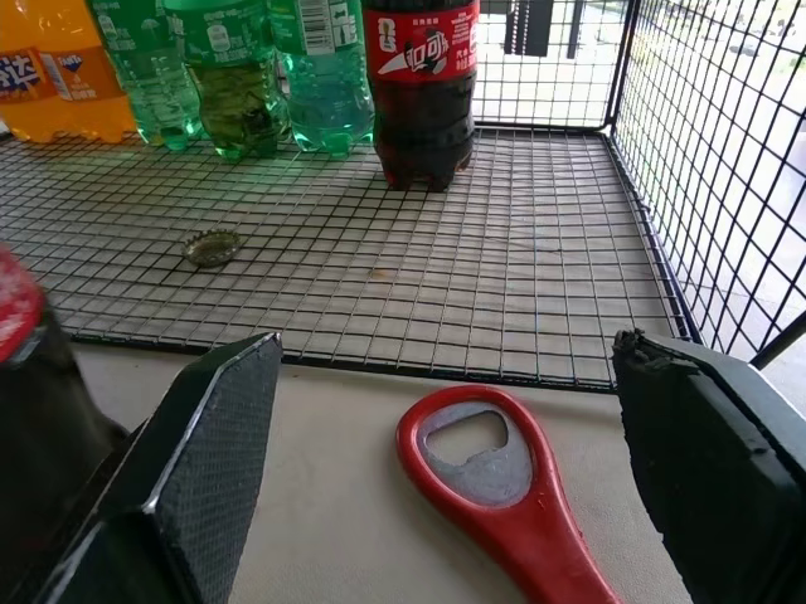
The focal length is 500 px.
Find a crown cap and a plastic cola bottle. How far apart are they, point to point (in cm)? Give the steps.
Crown cap: pixel (213, 247), depth ≈ 25.5 cm
Plastic cola bottle: pixel (422, 76), depth ≈ 25.5 cm
Gap across the image ≈ 13.9 cm
Depth gap = 25.5 − 25.5 = 0.0 cm
Total distance = √(gap across the image² + depth gap²) = √(13.9² + 0.0²) = 13.9 cm
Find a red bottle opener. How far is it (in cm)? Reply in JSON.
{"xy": [505, 486], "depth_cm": 14.7}
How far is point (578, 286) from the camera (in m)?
0.219
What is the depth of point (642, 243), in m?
0.241
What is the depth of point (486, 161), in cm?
33.0
